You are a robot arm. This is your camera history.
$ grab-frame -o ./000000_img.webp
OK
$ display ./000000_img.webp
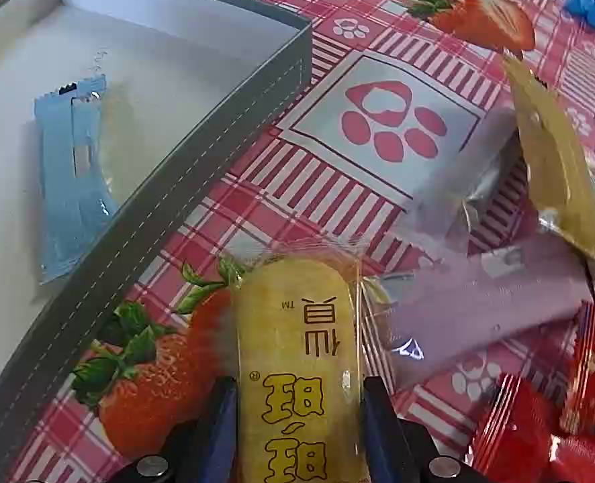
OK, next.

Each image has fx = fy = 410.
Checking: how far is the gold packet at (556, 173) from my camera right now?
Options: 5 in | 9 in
5 in
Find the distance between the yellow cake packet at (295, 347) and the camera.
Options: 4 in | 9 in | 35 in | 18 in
4 in
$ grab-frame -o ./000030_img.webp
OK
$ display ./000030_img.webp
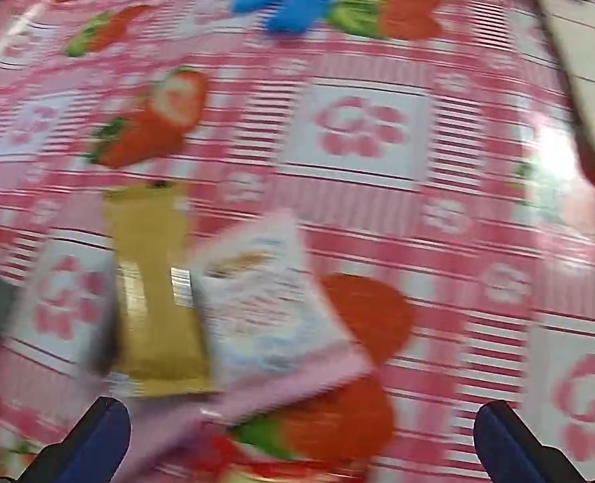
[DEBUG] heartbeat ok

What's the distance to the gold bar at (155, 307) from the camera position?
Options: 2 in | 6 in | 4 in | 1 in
6 in
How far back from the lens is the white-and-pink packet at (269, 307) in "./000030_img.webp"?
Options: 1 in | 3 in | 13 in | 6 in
6 in
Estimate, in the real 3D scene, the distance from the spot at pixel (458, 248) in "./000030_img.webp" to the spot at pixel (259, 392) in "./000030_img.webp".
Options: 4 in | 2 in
4 in
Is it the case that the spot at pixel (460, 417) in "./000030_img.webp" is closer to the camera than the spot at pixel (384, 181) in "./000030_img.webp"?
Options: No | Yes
Yes
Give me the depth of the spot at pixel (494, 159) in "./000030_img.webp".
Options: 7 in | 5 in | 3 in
7 in
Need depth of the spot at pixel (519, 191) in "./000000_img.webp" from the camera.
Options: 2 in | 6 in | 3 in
6 in
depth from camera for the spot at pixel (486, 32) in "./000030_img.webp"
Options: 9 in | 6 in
9 in
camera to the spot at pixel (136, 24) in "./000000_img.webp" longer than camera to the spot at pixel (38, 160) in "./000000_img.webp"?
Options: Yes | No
Yes
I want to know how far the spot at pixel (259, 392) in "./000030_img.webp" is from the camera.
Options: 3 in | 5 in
5 in
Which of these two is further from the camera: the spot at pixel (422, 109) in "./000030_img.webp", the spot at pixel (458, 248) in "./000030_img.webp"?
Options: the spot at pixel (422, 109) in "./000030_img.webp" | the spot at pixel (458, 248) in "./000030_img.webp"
the spot at pixel (422, 109) in "./000030_img.webp"
